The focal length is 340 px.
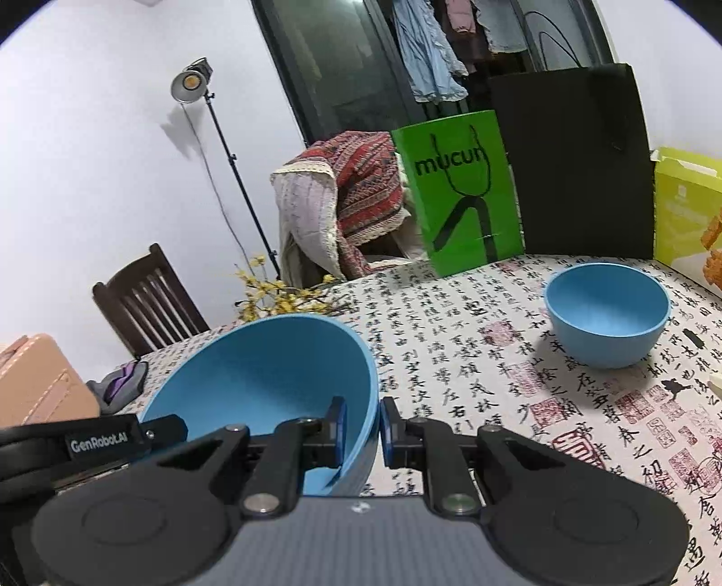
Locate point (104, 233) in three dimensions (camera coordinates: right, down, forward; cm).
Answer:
(-85.5, -30.4, 83.9)

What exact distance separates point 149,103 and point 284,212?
106.7cm

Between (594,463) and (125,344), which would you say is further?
(125,344)

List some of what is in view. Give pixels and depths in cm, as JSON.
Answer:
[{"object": "smaller blue bowl", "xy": [607, 313], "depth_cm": 33.4}, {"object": "green bag", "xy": [465, 194], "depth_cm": 50.2}]

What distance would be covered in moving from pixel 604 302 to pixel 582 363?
4.11 inches

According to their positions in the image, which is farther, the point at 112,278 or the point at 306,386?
the point at 112,278

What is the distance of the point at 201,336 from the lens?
726 mm

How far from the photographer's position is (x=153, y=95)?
3.835ft

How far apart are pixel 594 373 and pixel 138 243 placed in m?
1.350

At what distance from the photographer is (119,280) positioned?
2.777ft

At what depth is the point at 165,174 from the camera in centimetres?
126.1

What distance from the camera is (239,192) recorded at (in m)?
1.591

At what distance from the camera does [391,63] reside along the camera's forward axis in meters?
1.500

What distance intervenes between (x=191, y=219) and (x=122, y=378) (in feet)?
3.517

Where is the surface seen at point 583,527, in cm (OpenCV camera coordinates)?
(3.8, 3.5, 4.1)

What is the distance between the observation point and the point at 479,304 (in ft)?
1.562

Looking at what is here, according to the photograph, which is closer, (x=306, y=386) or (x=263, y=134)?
(x=306, y=386)

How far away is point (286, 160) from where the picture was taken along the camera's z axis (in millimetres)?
1654
